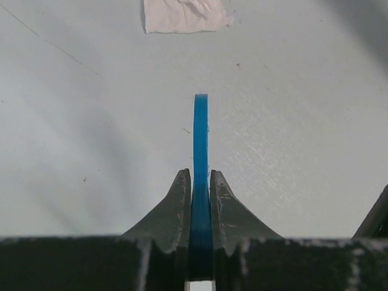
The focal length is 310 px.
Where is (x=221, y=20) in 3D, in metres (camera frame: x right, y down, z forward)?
(0.034, -0.154, 0.377)

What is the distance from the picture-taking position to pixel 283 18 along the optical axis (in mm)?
398

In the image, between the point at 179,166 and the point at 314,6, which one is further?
the point at 314,6

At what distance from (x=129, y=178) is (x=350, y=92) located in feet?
1.00

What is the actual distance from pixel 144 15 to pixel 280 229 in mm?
293

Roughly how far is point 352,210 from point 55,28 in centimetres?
40.7

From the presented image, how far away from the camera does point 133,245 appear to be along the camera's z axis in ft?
0.11

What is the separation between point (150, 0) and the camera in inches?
14.31

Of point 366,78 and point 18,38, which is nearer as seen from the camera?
point 18,38

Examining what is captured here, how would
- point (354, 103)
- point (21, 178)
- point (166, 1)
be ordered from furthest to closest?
1. point (354, 103)
2. point (166, 1)
3. point (21, 178)

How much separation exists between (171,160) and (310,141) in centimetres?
17.5

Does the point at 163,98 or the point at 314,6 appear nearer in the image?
the point at 163,98

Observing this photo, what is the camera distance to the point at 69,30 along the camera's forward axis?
340mm

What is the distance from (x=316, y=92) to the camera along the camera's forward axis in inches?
15.47

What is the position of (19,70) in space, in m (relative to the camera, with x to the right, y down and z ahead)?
(-0.179, -0.077, 0.324)

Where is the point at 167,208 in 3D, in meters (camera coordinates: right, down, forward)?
(-0.008, 0.020, 0.099)

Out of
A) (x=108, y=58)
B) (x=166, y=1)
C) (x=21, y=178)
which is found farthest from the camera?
(x=166, y=1)

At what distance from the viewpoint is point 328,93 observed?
0.40 meters

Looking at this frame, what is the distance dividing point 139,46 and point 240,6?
0.14m

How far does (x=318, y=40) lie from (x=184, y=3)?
0.18 meters

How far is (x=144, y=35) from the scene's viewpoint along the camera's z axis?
357 millimetres

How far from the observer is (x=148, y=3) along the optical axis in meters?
0.36

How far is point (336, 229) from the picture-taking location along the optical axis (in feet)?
1.22
